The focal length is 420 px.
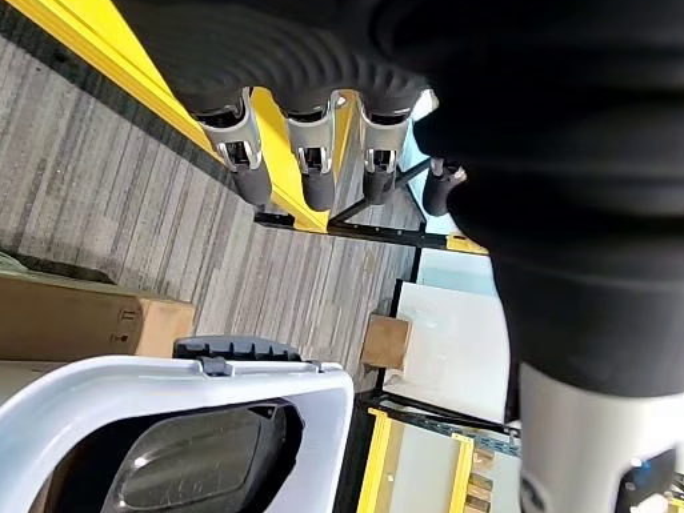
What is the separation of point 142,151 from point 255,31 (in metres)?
0.78

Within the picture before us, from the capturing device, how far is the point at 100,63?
0.53 metres

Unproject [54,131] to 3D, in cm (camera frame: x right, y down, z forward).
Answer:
(-42.4, -18.3, 63.4)

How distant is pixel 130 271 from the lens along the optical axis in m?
0.74

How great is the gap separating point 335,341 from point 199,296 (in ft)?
2.50

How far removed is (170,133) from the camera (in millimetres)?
818

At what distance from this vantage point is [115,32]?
1.707 ft

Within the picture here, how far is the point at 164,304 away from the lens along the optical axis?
1.956ft

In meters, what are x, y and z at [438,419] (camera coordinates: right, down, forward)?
(0.394, 0.670, 1.669)

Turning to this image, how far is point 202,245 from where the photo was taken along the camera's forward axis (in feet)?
2.93

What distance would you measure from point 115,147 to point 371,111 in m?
0.72

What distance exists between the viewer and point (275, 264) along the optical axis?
1.15 metres

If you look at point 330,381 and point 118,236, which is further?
point 118,236

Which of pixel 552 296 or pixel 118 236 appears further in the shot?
pixel 118 236

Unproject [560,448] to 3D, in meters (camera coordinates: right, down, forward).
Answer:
(0.036, 0.032, 0.067)

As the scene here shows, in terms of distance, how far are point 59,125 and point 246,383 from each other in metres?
0.57

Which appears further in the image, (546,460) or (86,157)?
(86,157)

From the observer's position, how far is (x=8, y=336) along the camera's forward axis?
0.42 m

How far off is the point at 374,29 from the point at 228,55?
1.35 inches

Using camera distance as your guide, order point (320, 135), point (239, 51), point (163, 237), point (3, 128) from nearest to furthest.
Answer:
point (239, 51) → point (320, 135) → point (3, 128) → point (163, 237)

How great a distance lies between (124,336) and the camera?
541mm

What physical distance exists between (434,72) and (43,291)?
20.38 inches

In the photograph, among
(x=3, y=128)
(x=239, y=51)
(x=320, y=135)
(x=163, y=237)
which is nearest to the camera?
(x=239, y=51)
